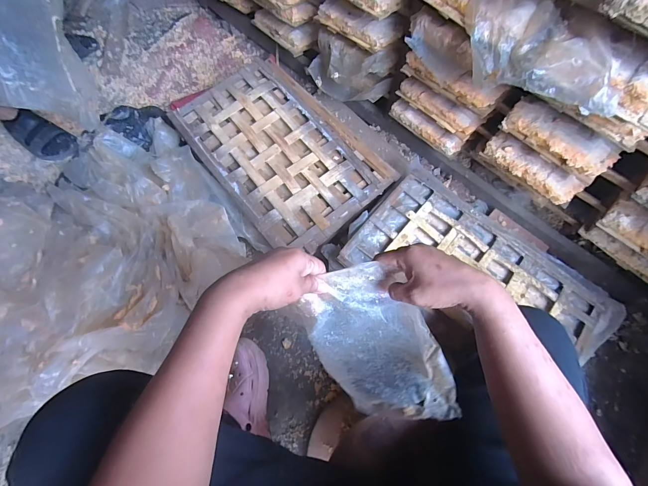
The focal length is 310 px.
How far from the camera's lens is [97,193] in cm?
79.3

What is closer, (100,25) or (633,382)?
(633,382)

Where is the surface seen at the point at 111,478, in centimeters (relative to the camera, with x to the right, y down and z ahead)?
(-15.3, 16.9, 22.4)

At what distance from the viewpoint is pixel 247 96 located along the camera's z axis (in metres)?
0.908

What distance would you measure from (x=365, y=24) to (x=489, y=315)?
764mm

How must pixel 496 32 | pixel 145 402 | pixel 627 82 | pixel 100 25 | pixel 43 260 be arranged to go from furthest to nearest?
pixel 100 25 > pixel 43 260 > pixel 496 32 > pixel 627 82 > pixel 145 402

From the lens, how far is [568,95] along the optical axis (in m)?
0.519

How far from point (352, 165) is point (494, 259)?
1.386ft

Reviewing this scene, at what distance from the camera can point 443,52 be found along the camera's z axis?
66.7cm

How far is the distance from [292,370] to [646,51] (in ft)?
2.960

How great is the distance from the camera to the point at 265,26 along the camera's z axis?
1.020 meters

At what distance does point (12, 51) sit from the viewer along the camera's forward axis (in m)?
0.696

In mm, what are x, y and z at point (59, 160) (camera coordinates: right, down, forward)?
(-816, -254, 960)

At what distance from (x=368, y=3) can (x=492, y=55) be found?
31.7cm

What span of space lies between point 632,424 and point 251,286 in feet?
3.103

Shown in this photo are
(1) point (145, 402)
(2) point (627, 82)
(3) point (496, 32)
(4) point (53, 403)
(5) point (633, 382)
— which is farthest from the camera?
(5) point (633, 382)

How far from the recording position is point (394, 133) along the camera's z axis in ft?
3.317

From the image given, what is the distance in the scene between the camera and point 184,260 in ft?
2.286

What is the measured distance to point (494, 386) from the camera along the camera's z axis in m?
0.321

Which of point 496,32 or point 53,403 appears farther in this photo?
point 496,32

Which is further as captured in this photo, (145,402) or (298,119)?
(298,119)

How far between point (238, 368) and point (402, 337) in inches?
15.47

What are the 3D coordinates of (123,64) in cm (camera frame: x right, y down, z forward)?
(-71.2, -63.4, 110.6)
